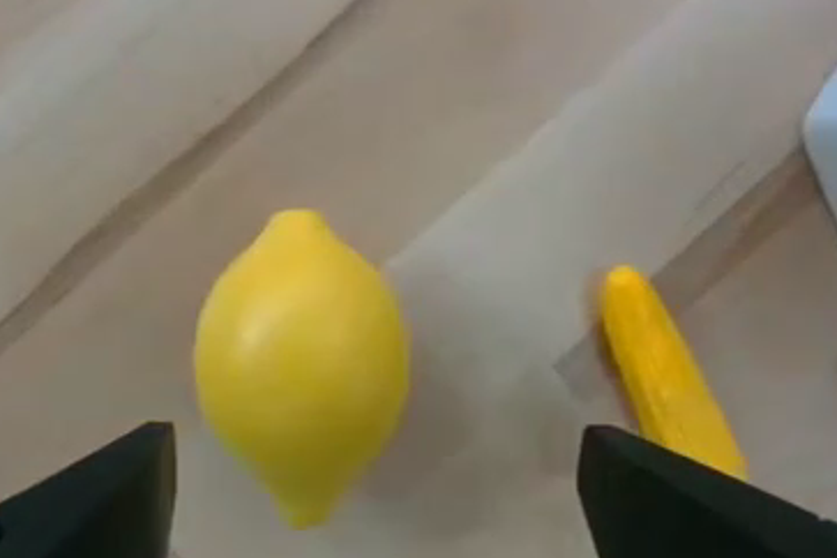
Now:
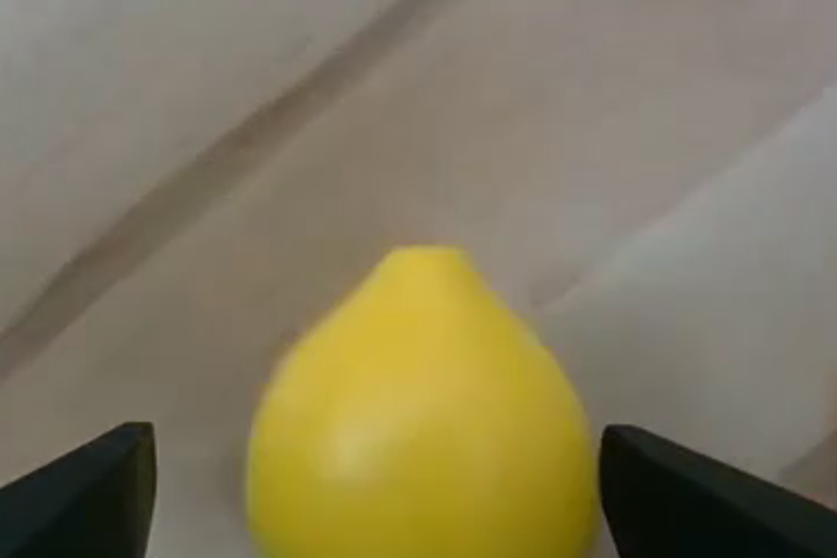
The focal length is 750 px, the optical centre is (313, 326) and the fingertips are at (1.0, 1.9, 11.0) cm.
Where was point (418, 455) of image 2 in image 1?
[299, 334]
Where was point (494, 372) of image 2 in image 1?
[344, 285]
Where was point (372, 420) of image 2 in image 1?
[272, 317]
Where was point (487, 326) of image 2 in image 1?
[336, 256]
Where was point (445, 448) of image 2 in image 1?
[315, 328]
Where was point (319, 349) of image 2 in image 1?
[240, 283]
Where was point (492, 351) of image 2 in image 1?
[339, 271]
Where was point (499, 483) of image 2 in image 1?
[348, 348]
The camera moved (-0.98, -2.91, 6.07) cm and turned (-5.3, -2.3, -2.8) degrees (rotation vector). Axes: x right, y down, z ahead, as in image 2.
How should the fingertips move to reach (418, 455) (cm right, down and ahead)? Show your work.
In image 1: (299, 334)
Lens distortion: small
Corrected for the turn = (299, 334) rotated by (5.3, 2.3, 2.8) degrees = (330, 265)
Disparity in y = 265 − 455 = -190 px
Pixels from centre = 265 − 326 = -61 px
Depth = (focal length × move down − pixels from centre × move ahead) ÷ disparity = (750 × (-2.91) − (-61) × 6.07) ÷ (-190) = (-2182.5 − (-370.27)) ÷ (-190) = -1812.23 ÷ (-190) = 9.5 cm
Right of the camera = (x − centre x) × depth ÷ focal length = (418 − 313) × 9.5 ÷ 750 = 1.3 cm
Down from the camera = (y − centre y) × depth ÷ focal length = (455 − 326) × 9.5 ÷ 750 = 1.6 cm
From the fingertips = (right, down, depth) − fingertips = (1.3, 1.6, 9.5) − (1.0, 1.9, 11.0) = (0.3, -0.3, -1.5) cm
Between the fingers? yes
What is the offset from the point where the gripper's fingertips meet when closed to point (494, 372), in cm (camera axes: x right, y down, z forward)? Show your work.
In image 1: (344, 285)
Lens distortion: small
Corrected for the turn = (344, 285) rotated by (5.3, 2.3, 2.8) degrees = (378, 217)
Disparity in y = 217 − 372 = -155 px
Pixels from centre = 217 − 326 = -109 px
Depth = (focal length × move down − pixels from centre × move ahead) ÷ disparity = (750 × (-2.91) − (-109) × 6.07) ÷ (-155) = (-2182.5 − (-661.63)) ÷ (-155) = -1520.87 ÷ (-155) = 9.8 cm
Right of the camera = (x − centre x) × depth ÷ focal length = (494 − 313) × 9.8 ÷ 750 = 2.4 cm
Down from the camera = (y − centre y) × depth ÷ focal length = (372 − 326) × 9.8 ÷ 750 = 0.6 cm
From the fingertips = (right, down, depth) − fingertips = (2.4, 0.6, 9.8) − (1.0, 1.9, 11.0) = (1.4, -1.3, -1.2) cm
Between the fingers? maybe
